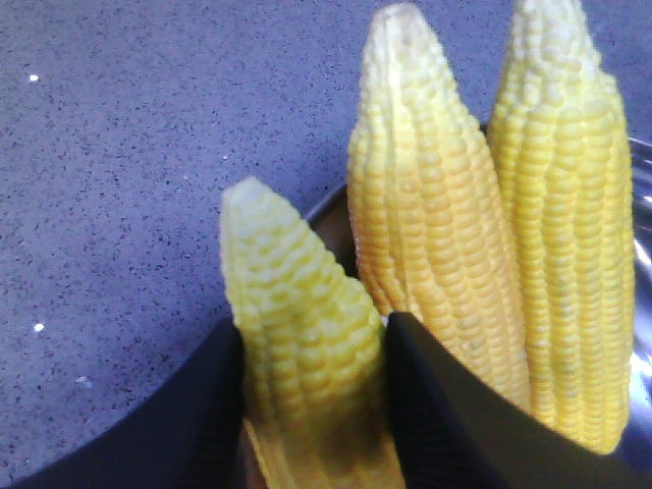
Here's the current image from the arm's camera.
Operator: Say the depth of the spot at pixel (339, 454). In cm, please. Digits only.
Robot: 11.4
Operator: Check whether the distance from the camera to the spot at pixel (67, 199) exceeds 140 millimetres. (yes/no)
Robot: Yes.
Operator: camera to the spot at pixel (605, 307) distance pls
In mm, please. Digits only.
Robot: 172
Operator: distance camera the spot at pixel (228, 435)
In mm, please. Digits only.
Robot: 91
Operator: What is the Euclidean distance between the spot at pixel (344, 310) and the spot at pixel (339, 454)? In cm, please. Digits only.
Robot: 3.3
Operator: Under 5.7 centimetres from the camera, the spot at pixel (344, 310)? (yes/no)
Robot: No.
